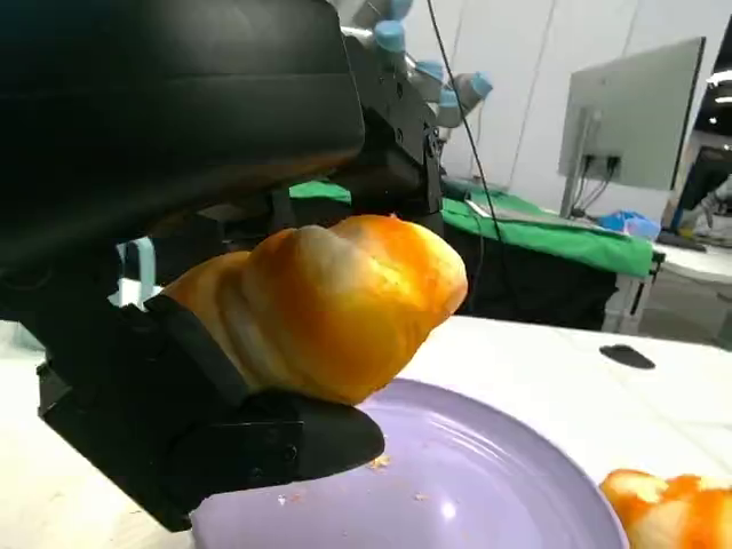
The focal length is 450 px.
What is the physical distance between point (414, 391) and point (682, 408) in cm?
27.1

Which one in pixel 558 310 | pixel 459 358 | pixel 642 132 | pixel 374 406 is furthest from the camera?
pixel 642 132

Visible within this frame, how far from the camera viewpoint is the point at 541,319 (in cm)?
87.3

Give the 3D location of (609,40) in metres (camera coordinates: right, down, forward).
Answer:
(1.049, -1.049, 1.973)

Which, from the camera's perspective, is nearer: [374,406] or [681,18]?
[374,406]

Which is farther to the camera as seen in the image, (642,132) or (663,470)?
(642,132)

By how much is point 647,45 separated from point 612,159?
1.097m

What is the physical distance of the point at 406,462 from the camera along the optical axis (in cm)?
26.1

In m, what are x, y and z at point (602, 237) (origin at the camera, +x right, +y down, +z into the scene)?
(0.434, -0.074, 0.846)

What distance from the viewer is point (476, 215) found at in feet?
2.750

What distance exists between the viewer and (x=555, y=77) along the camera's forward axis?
1992 millimetres

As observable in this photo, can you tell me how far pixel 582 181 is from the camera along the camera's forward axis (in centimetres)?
143.2

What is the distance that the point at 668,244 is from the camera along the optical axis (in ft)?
4.417

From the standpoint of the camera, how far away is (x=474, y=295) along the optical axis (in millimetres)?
846

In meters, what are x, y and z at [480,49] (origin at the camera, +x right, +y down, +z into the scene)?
(0.473, -0.990, 1.948)

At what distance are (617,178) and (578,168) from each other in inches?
5.62

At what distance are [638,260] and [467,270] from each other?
323 mm

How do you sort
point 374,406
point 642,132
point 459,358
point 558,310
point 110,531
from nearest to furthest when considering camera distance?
point 110,531, point 374,406, point 459,358, point 558,310, point 642,132

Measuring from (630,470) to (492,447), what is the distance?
0.075 m

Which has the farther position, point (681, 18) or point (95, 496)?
point (681, 18)

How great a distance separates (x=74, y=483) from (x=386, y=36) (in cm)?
105.3

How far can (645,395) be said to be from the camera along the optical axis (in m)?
0.420

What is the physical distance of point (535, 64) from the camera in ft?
6.480
